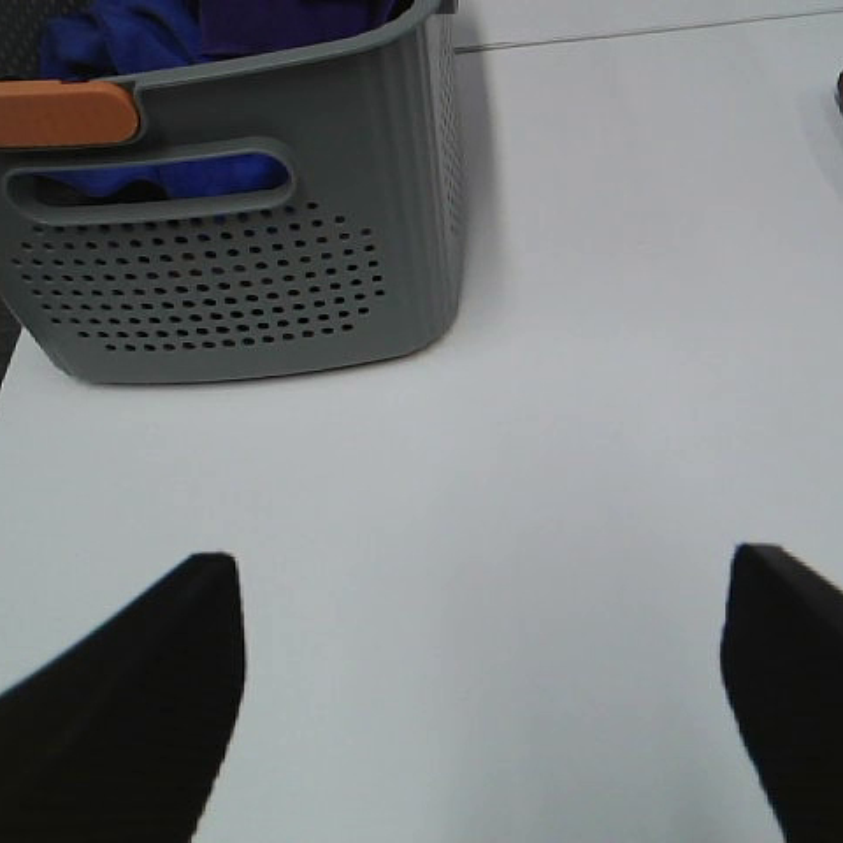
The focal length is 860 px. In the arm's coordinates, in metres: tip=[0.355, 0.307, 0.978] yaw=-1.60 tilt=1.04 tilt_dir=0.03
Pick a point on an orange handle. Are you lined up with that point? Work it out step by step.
Orange handle: at (48, 113)
Where the gripper would land if lowered vertically: below the picture
Offset right in the picture ≈ -0.169 m
Offset up in the picture ≈ 0.236 m
Picture right, in the arm's axes = (cos(yaw), sin(yaw)) = (cos(-1.60), sin(-1.60)) = (-0.029, -1.000)
Picture up, in the arm's axes = (-sin(yaw), cos(yaw)) = (1.000, -0.029)
Move = offset right × picture right + offset up × picture up = -0.169 × (-0.029, -1.000) + 0.236 × (1.000, -0.029) = (0.241, 0.162) m
New position = tip + move = (0.355, 0.307) + (0.241, 0.162) = (0.596, 0.469) m
Length of the move = √(0.241² + 0.162²) = 0.290 m
Lined up (within 0.02 m)? 0.290 ≥ 0.02, so no
